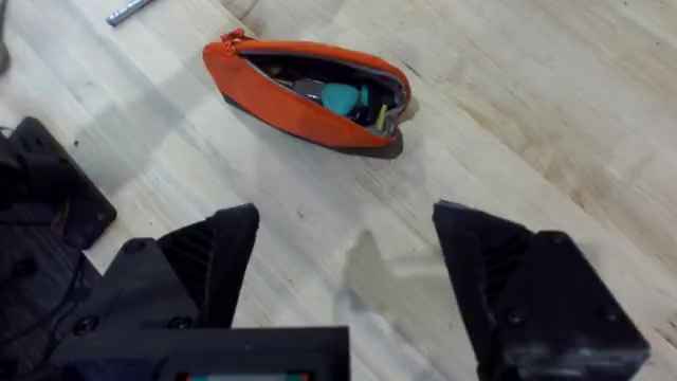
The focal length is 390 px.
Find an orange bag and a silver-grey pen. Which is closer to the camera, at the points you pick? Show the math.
Orange bag: pixel (304, 68), depth ≈ 43.3 cm
Silver-grey pen: pixel (121, 15), depth ≈ 51.9 cm
Depths: 43.3 < 51.9
Answer: orange bag
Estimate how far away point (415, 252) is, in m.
0.422
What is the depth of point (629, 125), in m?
0.392
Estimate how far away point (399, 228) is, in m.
0.428
